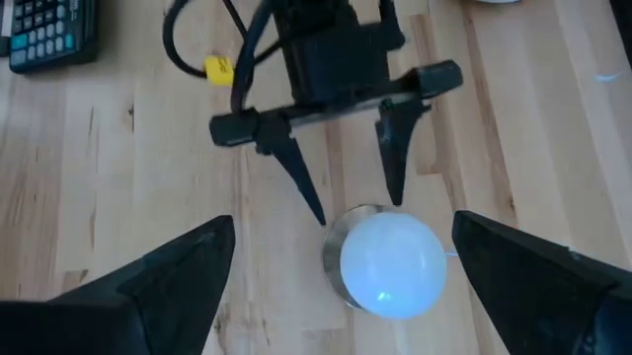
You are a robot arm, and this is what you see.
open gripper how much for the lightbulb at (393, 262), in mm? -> 57 millimetres
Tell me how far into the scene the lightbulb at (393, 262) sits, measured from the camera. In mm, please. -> 168 millimetres
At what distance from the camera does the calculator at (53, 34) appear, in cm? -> 37.6 centimetres
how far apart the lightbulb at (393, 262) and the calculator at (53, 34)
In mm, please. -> 459 millimetres
